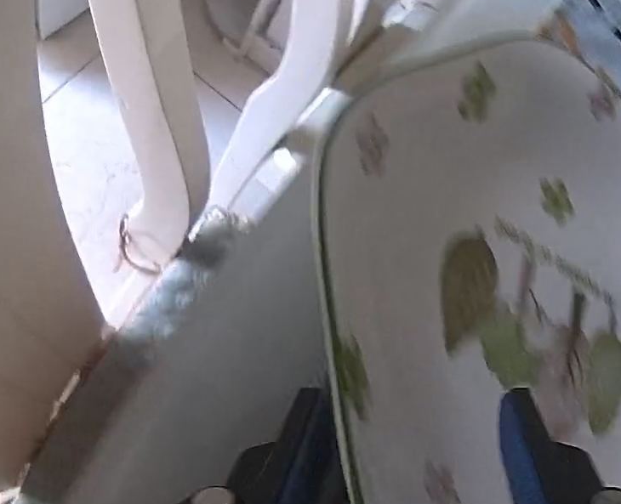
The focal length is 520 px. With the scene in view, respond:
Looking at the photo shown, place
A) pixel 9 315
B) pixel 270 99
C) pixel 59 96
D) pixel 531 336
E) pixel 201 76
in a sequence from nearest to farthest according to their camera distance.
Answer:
pixel 531 336
pixel 9 315
pixel 270 99
pixel 59 96
pixel 201 76

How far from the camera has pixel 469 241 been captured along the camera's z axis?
0.15m

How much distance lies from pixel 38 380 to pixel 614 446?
1.022ft

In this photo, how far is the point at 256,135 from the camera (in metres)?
0.49

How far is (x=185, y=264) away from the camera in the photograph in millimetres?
425

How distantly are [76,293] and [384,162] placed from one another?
22.5 cm

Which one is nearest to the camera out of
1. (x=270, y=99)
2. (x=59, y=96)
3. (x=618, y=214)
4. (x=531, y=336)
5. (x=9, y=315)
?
(x=531, y=336)

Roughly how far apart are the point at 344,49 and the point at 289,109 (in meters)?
0.07

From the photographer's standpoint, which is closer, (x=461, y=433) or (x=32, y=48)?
(x=461, y=433)

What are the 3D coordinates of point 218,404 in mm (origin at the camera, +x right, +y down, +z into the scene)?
(-24, 37, 124)

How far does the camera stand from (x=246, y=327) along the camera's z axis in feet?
0.44

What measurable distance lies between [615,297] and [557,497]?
0.397 feet

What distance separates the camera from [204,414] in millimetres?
122

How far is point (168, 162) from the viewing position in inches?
11.50

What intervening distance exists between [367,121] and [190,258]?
0.31m

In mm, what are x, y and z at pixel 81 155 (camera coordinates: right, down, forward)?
(-425, -173, 882)

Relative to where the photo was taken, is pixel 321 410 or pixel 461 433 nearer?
pixel 321 410

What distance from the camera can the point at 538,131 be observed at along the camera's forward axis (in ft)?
0.54

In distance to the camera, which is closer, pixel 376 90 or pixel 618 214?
pixel 376 90

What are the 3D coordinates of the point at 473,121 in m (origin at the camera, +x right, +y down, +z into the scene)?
(0.050, -0.041, 0.154)

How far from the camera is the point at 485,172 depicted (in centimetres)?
15.6

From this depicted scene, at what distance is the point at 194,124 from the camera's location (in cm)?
28.1

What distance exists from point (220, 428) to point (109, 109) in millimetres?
935
